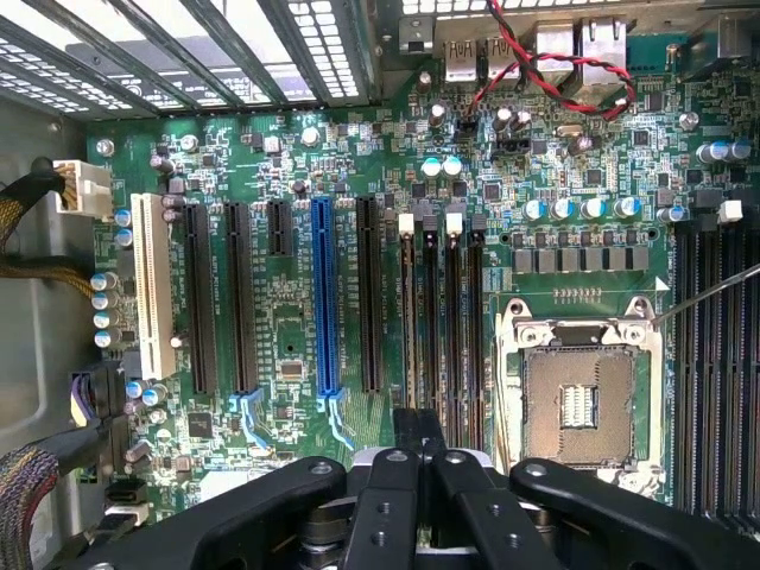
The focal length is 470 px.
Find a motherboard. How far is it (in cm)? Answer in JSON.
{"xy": [317, 272], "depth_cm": 21.4}
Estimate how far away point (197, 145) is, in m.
0.222
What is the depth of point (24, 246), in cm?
19.5
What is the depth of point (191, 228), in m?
0.216
